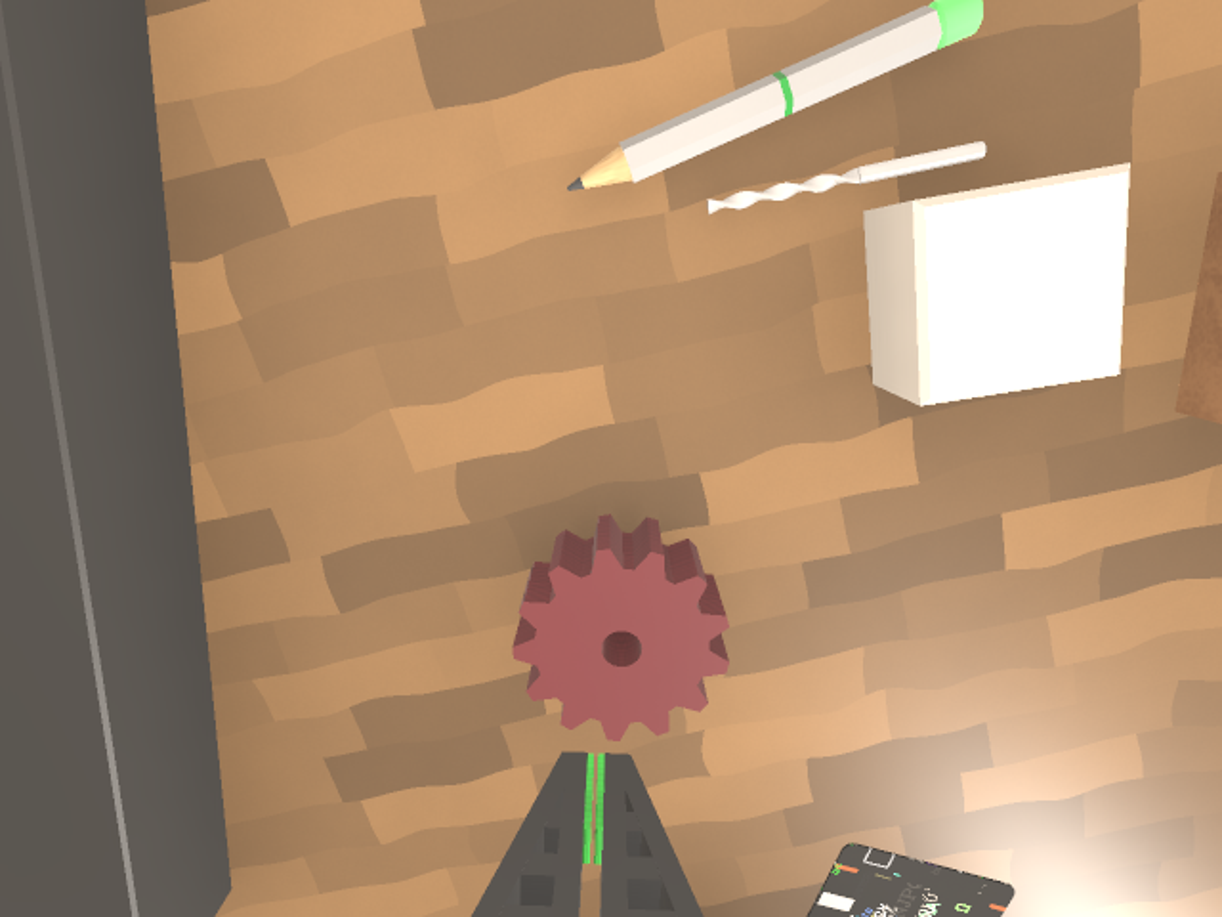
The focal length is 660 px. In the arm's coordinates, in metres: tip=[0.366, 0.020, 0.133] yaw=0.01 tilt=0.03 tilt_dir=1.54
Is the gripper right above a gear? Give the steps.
Gear: at (629, 604)
Spot straight below the gripper: (600, 651)
Offset right in the picture ≈ 0.006 m
Offset up in the picture ≈ 0.012 m
Picture right, in the arm's axes = (cos(yaw), sin(yaw)) = (cos(0.01), sin(0.01)) = (1.000, 0.010)
Picture up, in the arm's axes = (-sin(yaw), cos(yaw)) = (-0.010, 1.000)
Move = offset right · picture right + offset up · picture up = 0.006 · (1.000, 0.010) + 0.012 · (-0.010, 1.000) = (0.006, 0.012) m
Target = tip + move = (0.366, 0.020) + (0.006, 0.012) = (0.372, 0.032) m
Distance to move = √(0.006² + 0.012²) = 0.013 m
Lined up (within 0.02 m)? 0.013 < 0.02, so yes
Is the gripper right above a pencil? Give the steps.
Pencil: at (787, 92)
Spot straight below the gripper: (600, 651)
Offset right in the picture ≈ 0.032 m
Offset up in the picture ≈ 0.117 m
Picture right, in the arm's axes = (cos(yaw), sin(yaw)) = (cos(0.01), sin(0.01)) = (1.000, 0.010)
Picture up, in the arm's axes = (-sin(yaw), cos(yaw)) = (-0.010, 1.000)
Move = offset right · picture right + offset up · picture up = 0.032 · (1.000, 0.010) + 0.117 · (-0.010, 1.000) = (0.031, 0.117) m
Target = tip + move = (0.366, 0.020) + (0.031, 0.117) = (0.397, 0.137) m
Distance to move = √(0.031² + 0.117²) = 0.121 m
Lined up (within 0.02 m)? 0.121 ≥ 0.02, so no
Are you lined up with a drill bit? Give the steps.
Drill bit: at (858, 174)
Spot straight below the gripper: (600, 651)
Offset right in the picture ≈ 0.050 m
Offset up in the picture ≈ 0.104 m
Picture right, in the arm's axes = (cos(yaw), sin(yaw)) = (cos(0.01), sin(0.01)) = (1.000, 0.010)
Picture up, in the arm's axes = (-sin(yaw), cos(yaw)) = (-0.010, 1.000)
Move = offset right · picture right + offset up · picture up = 0.050 · (1.000, 0.010) + 0.104 · (-0.010, 1.000) = (0.049, 0.104) m
Target = tip + move = (0.366, 0.020) + (0.049, 0.104) = (0.415, 0.124) m
Distance to move = √(0.049² + 0.104²) = 0.115 m
Lined up (within 0.02 m)? 0.115 ≥ 0.02, so no
